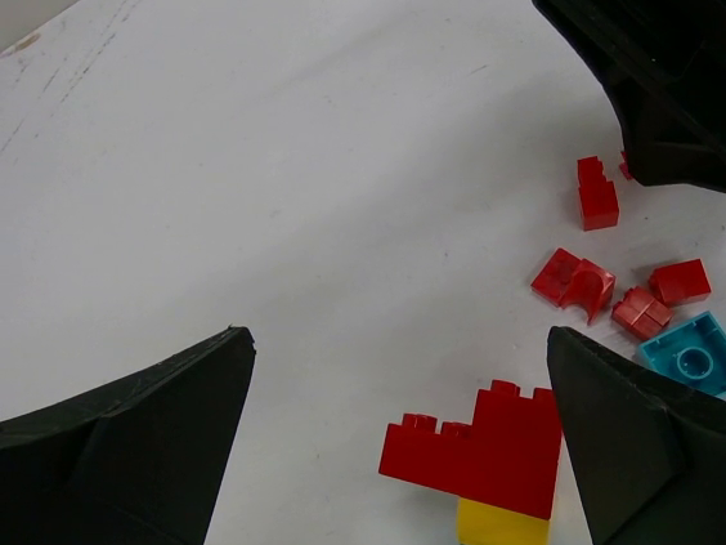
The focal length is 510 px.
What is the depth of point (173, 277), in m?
0.324
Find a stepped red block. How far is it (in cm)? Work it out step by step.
Location: (496, 461)
Endpoints: (394, 423), (557, 456)
Apparent size = √((557 − 394)² + (456 − 423)²) = 166 px
True size ≈ 6.0 cm
Depth = focal length × true size / apparent size = 510 × 6.0 / 166 = 18.4 cm
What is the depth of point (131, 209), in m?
0.352
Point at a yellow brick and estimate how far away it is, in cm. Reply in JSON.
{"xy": [502, 532], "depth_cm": 17.2}
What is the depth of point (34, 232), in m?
0.379
